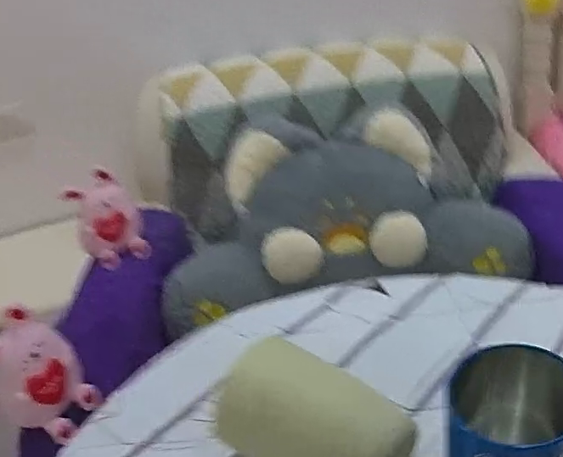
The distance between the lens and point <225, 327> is 444 millimeters.
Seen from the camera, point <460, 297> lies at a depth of 425 millimeters.
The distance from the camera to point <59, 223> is 1334 millimeters.
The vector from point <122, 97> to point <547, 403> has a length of 1148 millimeters.
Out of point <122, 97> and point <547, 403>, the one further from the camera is point <122, 97>.
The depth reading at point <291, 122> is 955 millimeters.
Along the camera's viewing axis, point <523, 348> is 224 millimeters out.
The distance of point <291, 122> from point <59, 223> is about 742 millimeters.
